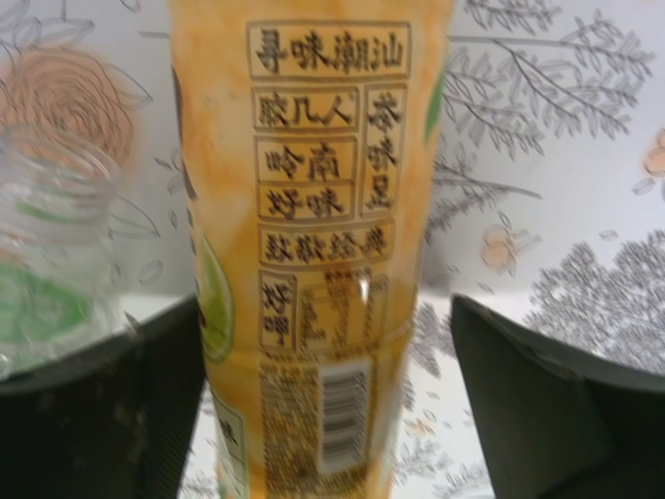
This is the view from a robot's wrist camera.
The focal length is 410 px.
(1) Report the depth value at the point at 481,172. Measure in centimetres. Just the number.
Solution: 13.8
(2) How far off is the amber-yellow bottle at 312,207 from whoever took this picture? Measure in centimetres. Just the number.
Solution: 7.9
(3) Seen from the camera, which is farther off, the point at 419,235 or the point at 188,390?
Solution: point at 188,390
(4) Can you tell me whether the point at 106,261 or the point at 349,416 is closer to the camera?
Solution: point at 349,416
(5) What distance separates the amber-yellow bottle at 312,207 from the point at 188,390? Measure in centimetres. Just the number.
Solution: 7.7
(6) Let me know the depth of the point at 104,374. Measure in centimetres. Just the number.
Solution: 8.0
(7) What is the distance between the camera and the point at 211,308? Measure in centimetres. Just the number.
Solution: 9.7
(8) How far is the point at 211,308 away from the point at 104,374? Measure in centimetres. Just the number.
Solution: 2.6
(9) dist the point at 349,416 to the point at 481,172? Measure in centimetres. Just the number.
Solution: 9.0
